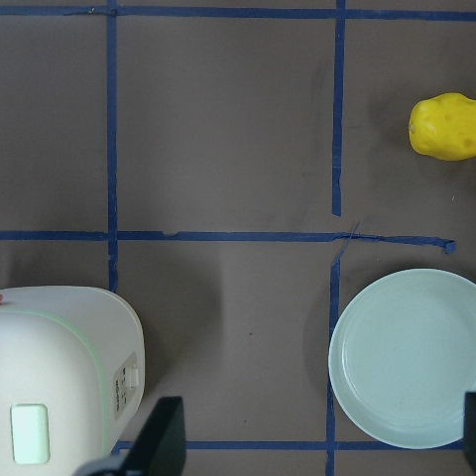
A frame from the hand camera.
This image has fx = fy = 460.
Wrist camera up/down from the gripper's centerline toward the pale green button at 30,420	down
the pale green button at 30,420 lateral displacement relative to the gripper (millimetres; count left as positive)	195
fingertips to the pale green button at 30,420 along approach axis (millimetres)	157
